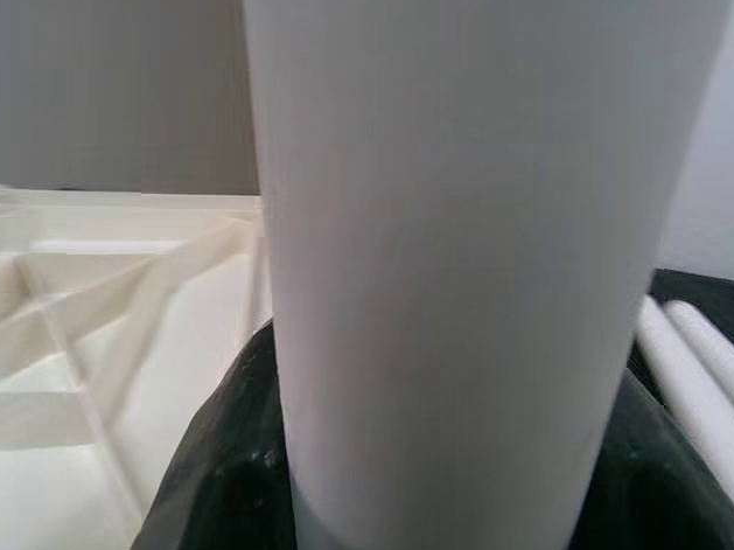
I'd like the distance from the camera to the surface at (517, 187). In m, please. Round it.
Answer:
Approximately 0.05 meters
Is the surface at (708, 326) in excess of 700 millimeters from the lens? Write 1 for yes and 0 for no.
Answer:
0
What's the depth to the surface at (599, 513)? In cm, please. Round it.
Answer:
Approximately 6 centimeters
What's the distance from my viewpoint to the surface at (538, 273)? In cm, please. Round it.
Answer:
Approximately 5 centimeters
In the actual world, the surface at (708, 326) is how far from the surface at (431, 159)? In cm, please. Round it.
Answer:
Approximately 38 centimeters
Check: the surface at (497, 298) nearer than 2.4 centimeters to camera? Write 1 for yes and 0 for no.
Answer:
0
